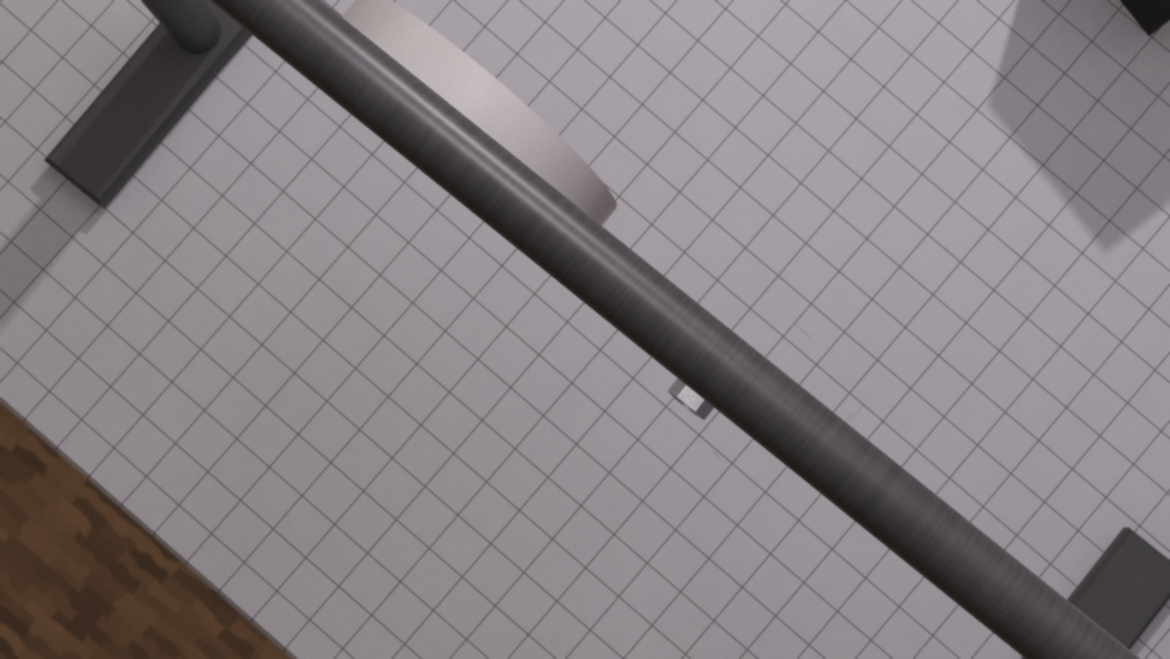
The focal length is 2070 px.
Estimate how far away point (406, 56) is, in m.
0.570
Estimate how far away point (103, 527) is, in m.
1.508
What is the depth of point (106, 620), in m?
1.502
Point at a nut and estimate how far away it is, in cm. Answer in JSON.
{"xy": [690, 399], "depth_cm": 64.4}
